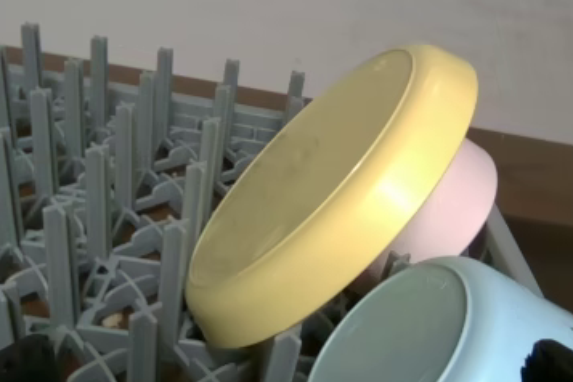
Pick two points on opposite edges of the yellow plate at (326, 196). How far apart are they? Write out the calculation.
Actual size ≈ 16.1 cm
Opposite edges: (198, 323), (462, 60)
Size in pixels = √((462 − 198)² + (323 − 60)²) = 373 px
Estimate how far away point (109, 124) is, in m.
0.448
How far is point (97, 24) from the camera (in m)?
0.574
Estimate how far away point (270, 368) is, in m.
0.197
